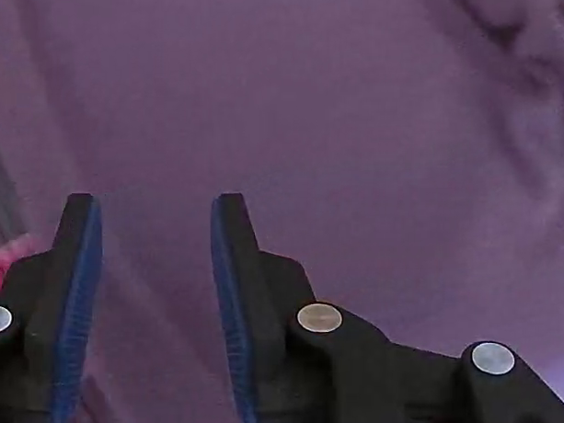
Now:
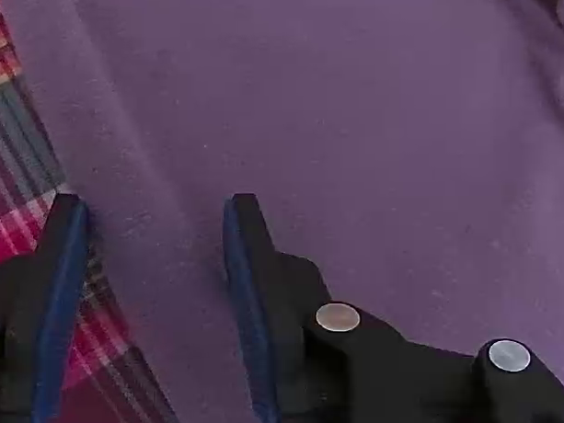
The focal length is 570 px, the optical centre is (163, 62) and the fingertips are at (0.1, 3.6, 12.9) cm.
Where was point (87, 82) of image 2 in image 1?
[49, 142]
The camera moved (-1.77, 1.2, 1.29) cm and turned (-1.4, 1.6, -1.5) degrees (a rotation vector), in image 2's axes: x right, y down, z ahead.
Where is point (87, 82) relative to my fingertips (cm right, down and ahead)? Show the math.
Match in image 1: (49, 142)
Lens distortion: small
Without the rotation = (49, 142) rotated by (1.4, -1.6, 1.5) degrees = (31, 125)
Parallax in x = 31 - 87 = -56 px
Pixels from centre = 31 - 163 = -132 px
Depth = (focal length · move right - pixels from centre · move ahead) / parallax = (570 · (-1.77) - (-132) · 1.29) / (-56) = (-1008.9 - (-170.28)) / (-56) = -838.62 / (-56) = 15.0 cm
Right of the camera = (x - centre x) · depth / focal length = (87 - 163) · 15.0 / 570 = -2.0 cm
Down from the camera = (y - centre y) · depth / focal length = (82 - 62) · 15.0 / 570 = 0.5 cm
Offset = (right, down, depth) - fingertips = (-2.0, 0.5, 15.0) - (0.1, 3.6, 12.9) = (-2.1, -3.1, 2.1) cm
Between the fingers? no
